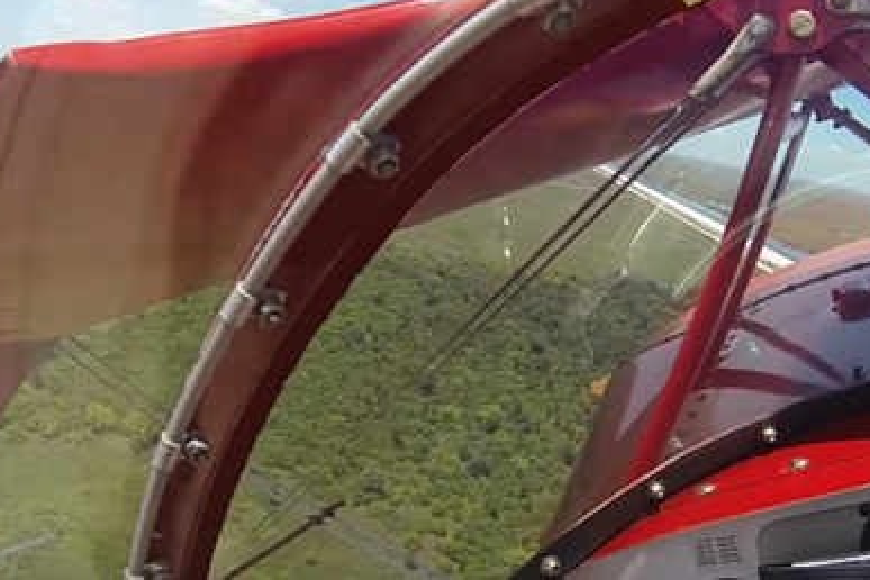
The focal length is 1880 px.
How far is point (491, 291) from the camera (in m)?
2.05
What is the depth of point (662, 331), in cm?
217.4
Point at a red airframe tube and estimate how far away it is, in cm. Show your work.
Position in the image: (720, 268)
Edge pixels: (630, 479), (796, 57)
Size in pixels = √((796 − 630)² + (479 − 57)²) = 453 px
True size ≈ 50.0 cm
Depth = focal length × true size ÷ size in pixels = 1880 × 50.0 ÷ 453 = 207.5 cm
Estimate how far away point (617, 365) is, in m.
2.19
